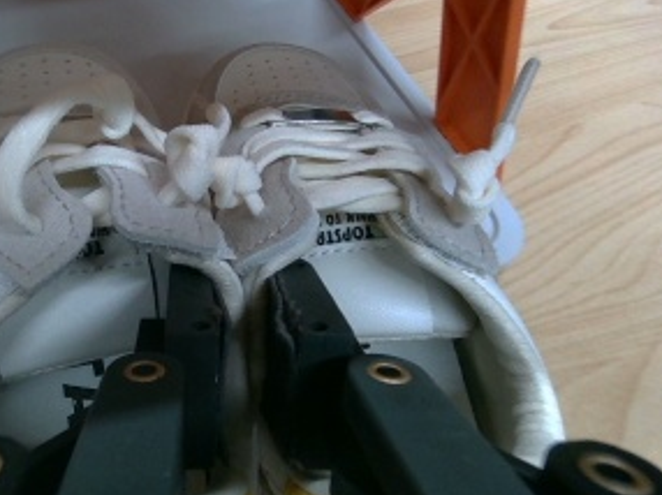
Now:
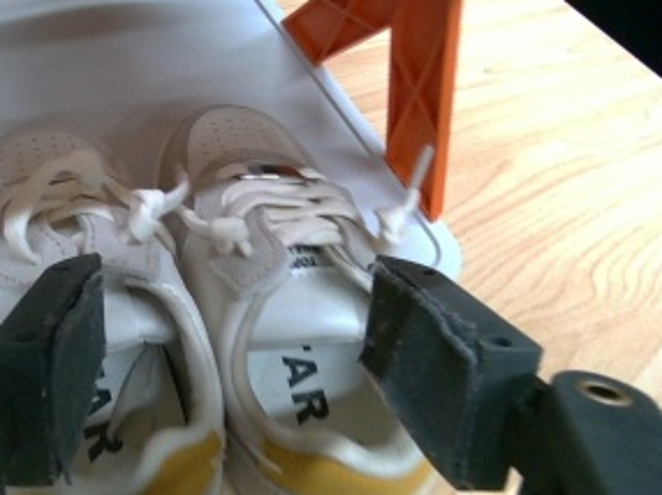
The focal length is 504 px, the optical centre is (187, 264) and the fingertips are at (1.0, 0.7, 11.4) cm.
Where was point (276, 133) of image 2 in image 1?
[327, 73]
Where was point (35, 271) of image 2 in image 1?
[32, 244]
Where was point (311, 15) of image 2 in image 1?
out of view
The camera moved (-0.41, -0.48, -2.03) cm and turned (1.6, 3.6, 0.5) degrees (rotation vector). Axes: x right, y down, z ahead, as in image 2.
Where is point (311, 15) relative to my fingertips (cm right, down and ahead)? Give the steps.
In image 1: out of view, so can't triangulate
Estimated depth ~ 26.2 cm
Right of the camera ~ 6.5 cm
Down from the camera ~ -13.1 cm
From the fingertips = (right, down, depth) - fingertips = (6.5, -13.1, 26.2) - (1.0, 0.7, 11.4) = (5.5, -13.8, 14.8) cm
Between the fingers? no
